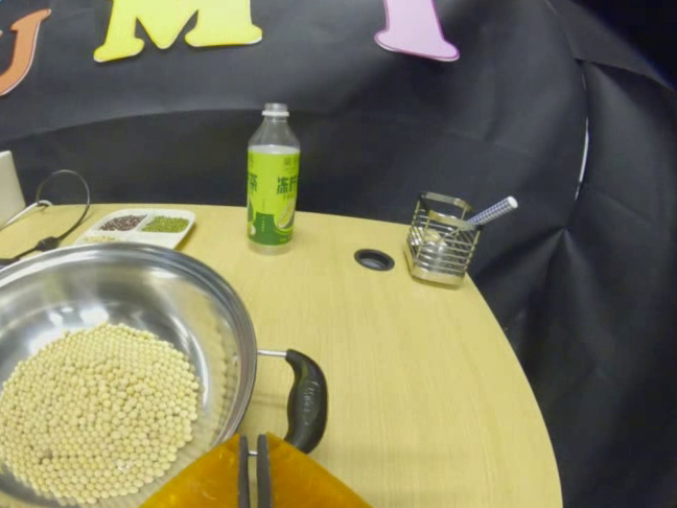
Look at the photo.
Q: How far away from the viewer does the spot at pixel <246, 166> sit in cm?
A: approximately 65.1 centimetres
Q: depth of the spot at pixel <411, 394>
Use cm.
A: approximately 25.7 centimetres
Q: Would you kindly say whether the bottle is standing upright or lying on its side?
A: Standing upright
Q: How long would a straight line from the spot at pixel <411, 394> to the steel pot at pixel <67, 384> be in cm?
A: approximately 27.9 centimetres
Q: Which of the steel pot at pixel <67, 384> and the spot at pixel <209, 107> is the camera farther from?
A: the spot at pixel <209, 107>
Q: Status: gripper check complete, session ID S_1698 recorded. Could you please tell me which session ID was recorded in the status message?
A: The recorded session ID is S_1698.
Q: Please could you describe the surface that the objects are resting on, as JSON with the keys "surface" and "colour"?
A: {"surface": "wooden-looking tabletop", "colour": "light tan"}
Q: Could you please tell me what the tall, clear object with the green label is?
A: It is a plastic drink bottle.
